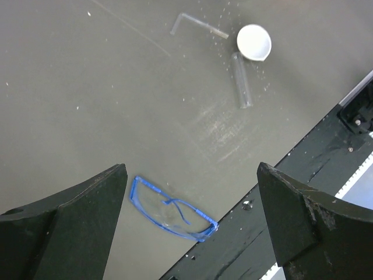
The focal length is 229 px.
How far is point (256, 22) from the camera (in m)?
0.43
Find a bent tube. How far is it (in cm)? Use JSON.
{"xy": [201, 23], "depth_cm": 40.9}
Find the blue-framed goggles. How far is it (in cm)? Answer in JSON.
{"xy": [172, 210], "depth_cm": 36.2}
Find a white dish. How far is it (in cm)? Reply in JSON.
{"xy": [254, 42], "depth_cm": 40.5}
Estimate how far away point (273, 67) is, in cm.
42.5
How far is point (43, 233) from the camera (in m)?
0.07
